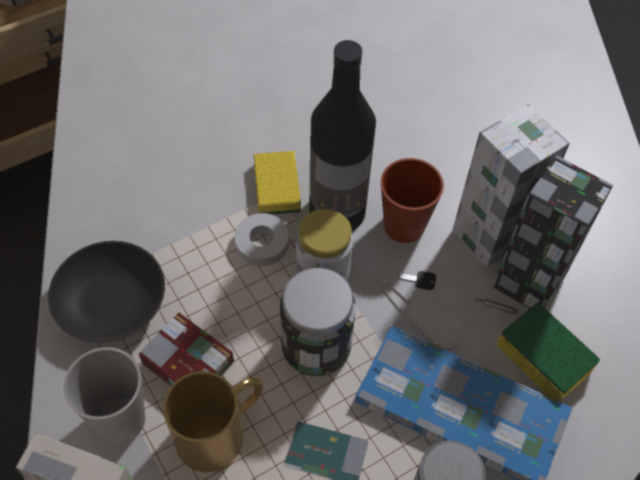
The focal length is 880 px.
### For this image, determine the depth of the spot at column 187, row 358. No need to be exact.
40 in.

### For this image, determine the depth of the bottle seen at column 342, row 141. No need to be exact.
39 in.

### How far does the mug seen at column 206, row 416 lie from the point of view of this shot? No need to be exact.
40 in.

